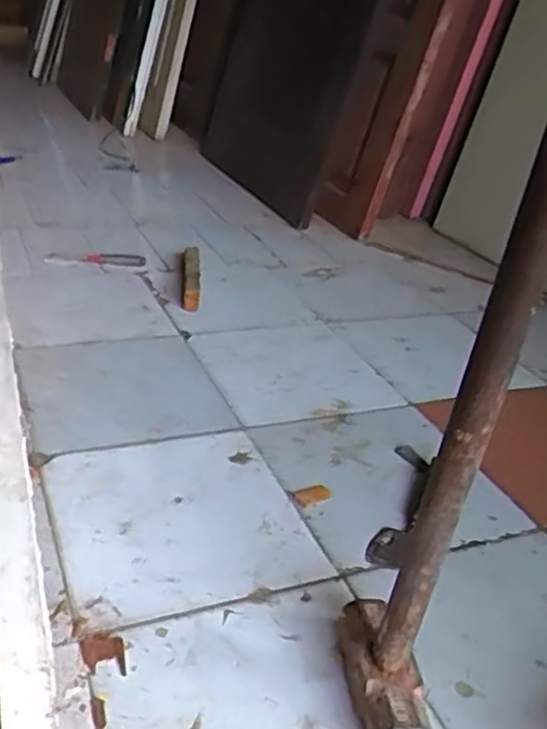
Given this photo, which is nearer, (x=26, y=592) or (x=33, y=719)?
(x=33, y=719)

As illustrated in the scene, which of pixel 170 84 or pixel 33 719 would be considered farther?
pixel 170 84

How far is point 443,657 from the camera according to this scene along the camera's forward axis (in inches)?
30.78

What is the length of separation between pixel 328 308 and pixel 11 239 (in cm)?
74.8

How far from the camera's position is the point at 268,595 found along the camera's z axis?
823 mm

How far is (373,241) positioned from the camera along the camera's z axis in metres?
1.897

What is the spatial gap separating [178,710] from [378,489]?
44.0 cm

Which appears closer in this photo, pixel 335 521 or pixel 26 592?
pixel 26 592

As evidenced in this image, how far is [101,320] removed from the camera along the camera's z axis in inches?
54.00

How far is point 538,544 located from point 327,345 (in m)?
0.567

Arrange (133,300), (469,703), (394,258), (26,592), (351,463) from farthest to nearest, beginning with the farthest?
(394,258)
(133,300)
(351,463)
(469,703)
(26,592)

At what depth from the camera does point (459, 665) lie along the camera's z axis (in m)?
0.777

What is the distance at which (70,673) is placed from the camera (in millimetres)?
694

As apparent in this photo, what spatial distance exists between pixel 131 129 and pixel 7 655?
2347 mm

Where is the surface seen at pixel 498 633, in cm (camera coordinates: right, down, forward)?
(25.6, 30.8, 82.7)

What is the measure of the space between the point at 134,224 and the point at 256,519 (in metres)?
1.202

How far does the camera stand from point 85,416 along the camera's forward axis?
1.090 metres

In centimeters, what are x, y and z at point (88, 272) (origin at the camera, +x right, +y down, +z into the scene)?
(-40.3, -20.1, 152.4)

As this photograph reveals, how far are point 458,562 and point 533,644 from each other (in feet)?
0.429

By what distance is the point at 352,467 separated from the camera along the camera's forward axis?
41.66 inches

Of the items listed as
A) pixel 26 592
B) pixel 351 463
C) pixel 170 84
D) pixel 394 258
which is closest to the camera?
pixel 26 592

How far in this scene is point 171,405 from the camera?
1131 millimetres

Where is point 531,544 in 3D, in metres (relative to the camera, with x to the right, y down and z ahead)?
(0.344, 0.240, 0.966)
